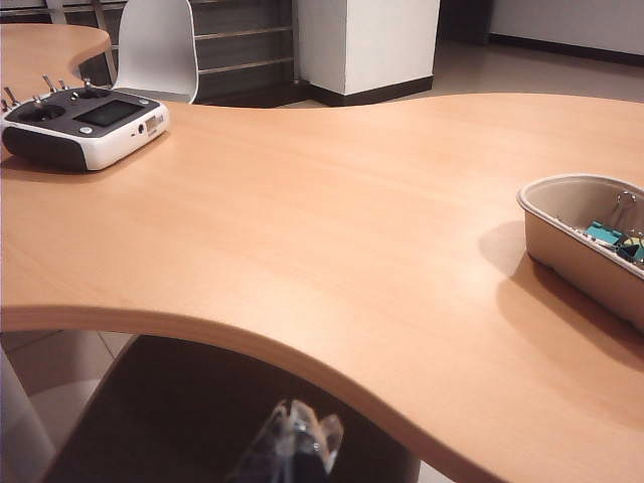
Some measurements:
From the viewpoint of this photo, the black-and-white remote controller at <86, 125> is 53.1 cm away.
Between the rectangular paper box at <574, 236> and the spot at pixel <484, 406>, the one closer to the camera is the spot at pixel <484, 406>.
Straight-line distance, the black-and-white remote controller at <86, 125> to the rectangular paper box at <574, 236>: 51.6 cm.
